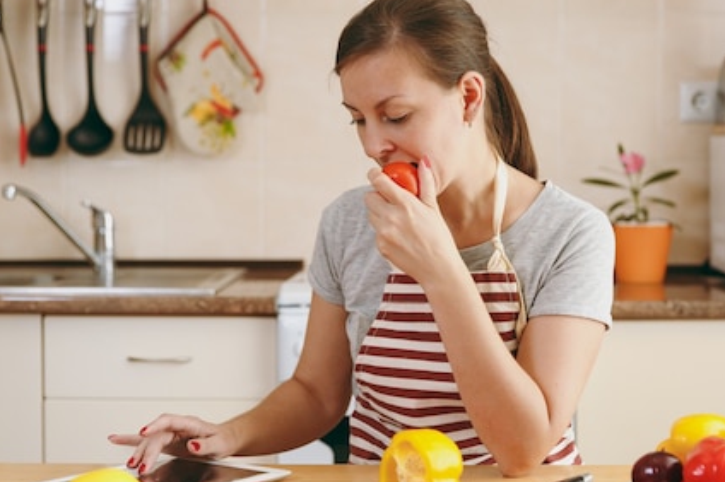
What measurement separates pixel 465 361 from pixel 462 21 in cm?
45

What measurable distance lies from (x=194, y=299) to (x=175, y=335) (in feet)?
0.28

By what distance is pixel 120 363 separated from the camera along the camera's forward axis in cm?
272

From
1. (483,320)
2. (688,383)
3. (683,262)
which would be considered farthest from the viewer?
(683,262)

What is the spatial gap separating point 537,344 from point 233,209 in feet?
5.86

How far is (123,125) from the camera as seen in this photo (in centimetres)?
328

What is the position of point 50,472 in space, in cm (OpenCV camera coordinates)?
(-34, 25, 151)

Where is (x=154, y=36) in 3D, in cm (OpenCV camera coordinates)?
(-49, -49, 328)

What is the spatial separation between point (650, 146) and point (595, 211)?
153cm

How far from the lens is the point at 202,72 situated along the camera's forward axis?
3.24 metres

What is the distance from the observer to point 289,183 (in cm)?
328

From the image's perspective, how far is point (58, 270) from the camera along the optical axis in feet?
10.6

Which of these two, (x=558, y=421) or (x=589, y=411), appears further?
(x=589, y=411)

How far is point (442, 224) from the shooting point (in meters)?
1.50

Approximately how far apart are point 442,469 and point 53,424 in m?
1.64

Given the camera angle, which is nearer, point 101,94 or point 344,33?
point 344,33

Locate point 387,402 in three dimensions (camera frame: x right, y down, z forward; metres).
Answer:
(0.03, 0.20, 1.74)

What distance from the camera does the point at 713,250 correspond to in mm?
3170

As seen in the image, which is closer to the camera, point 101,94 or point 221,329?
point 221,329

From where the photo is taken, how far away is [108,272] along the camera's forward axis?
3.16 meters

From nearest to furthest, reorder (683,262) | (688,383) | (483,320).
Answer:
(483,320) < (688,383) < (683,262)

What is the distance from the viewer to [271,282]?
2980 mm

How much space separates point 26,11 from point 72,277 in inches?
25.9
